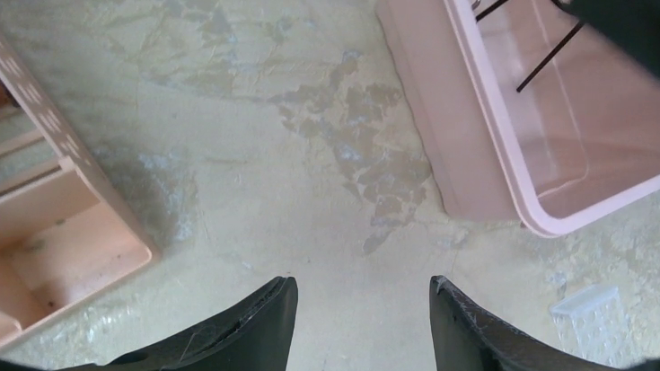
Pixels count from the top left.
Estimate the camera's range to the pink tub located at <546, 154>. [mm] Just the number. 458
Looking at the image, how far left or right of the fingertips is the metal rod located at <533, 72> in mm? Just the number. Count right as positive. 177
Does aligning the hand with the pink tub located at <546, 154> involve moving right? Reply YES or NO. YES
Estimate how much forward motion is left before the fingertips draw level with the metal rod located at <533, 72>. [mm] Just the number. 328
